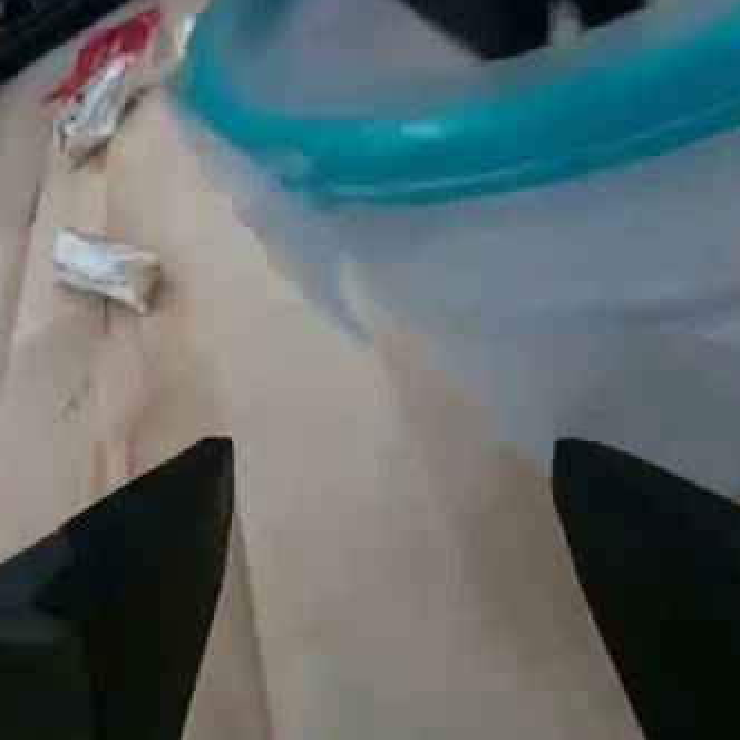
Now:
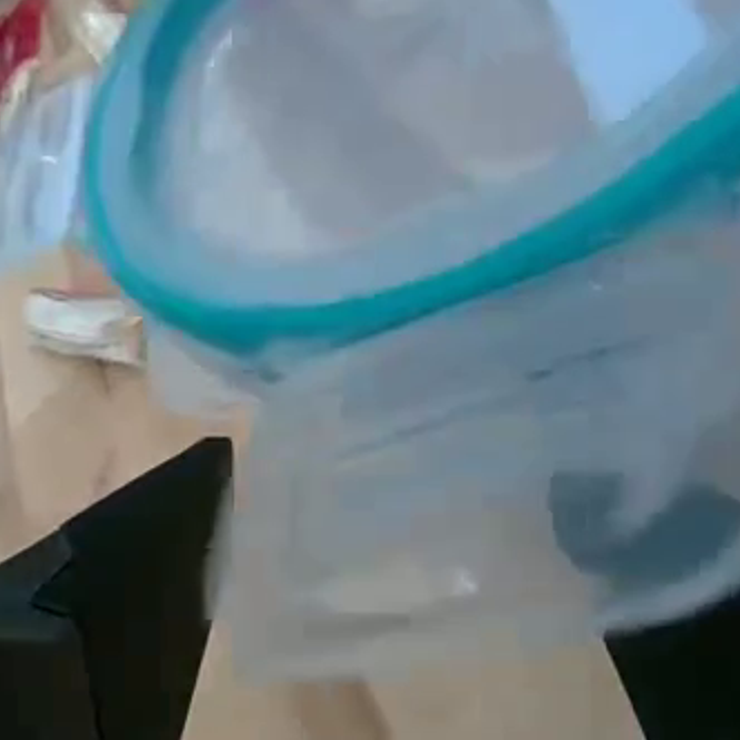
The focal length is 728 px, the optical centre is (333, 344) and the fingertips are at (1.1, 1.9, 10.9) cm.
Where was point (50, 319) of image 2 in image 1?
[73, 254]
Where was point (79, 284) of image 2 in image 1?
[109, 228]
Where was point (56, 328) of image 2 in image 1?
[76, 262]
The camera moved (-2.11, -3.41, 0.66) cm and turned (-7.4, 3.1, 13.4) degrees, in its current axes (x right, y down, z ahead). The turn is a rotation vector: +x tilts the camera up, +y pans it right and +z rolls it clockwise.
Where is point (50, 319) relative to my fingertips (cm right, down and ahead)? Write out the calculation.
Same point in image 1: (73, 254)
Lens distortion: small
Without the rotation = (73, 254) rotated by (7.4, -3.1, -13.4) degrees = (-3, 225)
Parallax in y = 225 - 319 = -94 px
Pixels from centre = 225 - 344 = -119 px
Depth = (focal length * move down - pixels from centre * move ahead) / parallax = (728 * (-3.41) - (-119) * 0.66) / (-94) = (-2482.48 - (-78.54)) / (-94) = -2403.94 / (-94) = 25.6 cm
Right of the camera = (x - centre x) * depth / focal length = (50 - 333) * 25.6 / 728 = -10.0 cm
Down from the camera = (y - centre y) * depth / focal length = (319 - 344) * 25.6 / 728 = -0.9 cm
Offset = (right, down, depth) - fingertips = (-10.0, -0.9, 25.6) - (1.1, 1.9, 10.9) = (-11.1, -2.8, 14.7) cm
Is that point where the fingertips would close? no
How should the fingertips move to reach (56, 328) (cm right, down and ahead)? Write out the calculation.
Same point in image 1: (76, 262)
Lens distortion: small
Without the rotation = (76, 262) rotated by (7.4, -3.1, -13.4) degrees = (2, 233)
Parallax in y = 233 - 328 = -95 px
Pixels from centre = 233 - 344 = -111 px
Depth = (focal length * move down - pixels from centre * move ahead) / parallax = (728 * (-3.41) - (-111) * 0.66) / (-95) = (-2482.48 - (-73.26)) / (-95) = -2409.22 / (-95) = 25.4 cm
Right of the camera = (x - centre x) * depth / focal length = (56 - 333) * 25.4 / 728 = -9.7 cm
Down from the camera = (y - centre y) * depth / focal length = (328 - 344) * 25.4 / 728 = -0.6 cm
Offset = (right, down, depth) - fingertips = (-9.7, -0.6, 25.4) - (1.1, 1.9, 10.9) = (-10.8, -2.5, 14.5) cm
Is that point where the fingertips would close? no
